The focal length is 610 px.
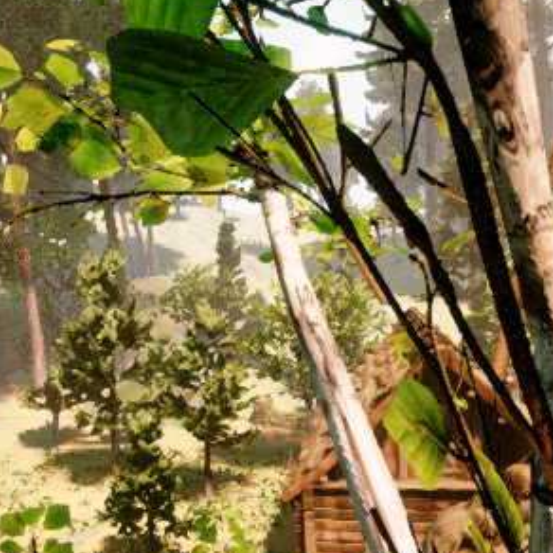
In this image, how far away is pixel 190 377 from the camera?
26580 millimetres

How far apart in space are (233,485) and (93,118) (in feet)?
82.6

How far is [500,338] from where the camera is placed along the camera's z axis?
1.56 metres

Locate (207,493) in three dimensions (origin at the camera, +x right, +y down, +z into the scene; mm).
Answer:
(-3220, 10055, 26599)

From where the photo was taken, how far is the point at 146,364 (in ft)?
102

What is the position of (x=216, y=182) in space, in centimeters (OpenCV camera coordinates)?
(-38, -54, 376)

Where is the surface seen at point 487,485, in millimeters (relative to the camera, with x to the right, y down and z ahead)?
(459, 470, 1358)

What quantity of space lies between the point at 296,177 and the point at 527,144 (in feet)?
10.2

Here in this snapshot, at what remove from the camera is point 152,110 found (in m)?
1.24

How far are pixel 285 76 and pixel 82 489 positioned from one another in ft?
96.8

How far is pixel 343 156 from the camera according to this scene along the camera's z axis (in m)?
1.90

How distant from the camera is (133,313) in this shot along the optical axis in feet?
96.8

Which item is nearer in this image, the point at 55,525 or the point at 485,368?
the point at 485,368

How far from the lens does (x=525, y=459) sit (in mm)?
13459

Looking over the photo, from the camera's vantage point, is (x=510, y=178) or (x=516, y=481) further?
(x=516, y=481)

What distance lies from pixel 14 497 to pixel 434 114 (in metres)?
29.3

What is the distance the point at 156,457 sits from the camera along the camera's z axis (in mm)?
20219

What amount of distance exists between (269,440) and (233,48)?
37.4 m

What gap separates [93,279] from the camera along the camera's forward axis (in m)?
29.1

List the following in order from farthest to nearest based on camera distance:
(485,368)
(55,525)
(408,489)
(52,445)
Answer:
(52,445)
(408,489)
(55,525)
(485,368)

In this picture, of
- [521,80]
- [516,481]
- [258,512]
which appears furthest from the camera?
[258,512]

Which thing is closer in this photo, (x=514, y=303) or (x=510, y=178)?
(x=514, y=303)

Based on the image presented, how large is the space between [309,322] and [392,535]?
927mm
